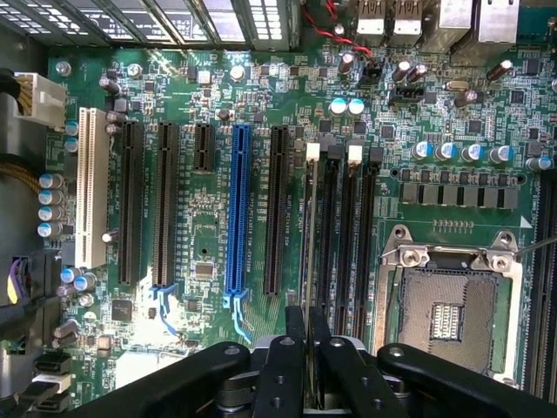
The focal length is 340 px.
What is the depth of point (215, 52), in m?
0.189
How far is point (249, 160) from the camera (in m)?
0.185
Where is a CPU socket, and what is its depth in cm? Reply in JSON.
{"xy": [449, 306], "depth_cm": 18.4}
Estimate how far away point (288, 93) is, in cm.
18.7
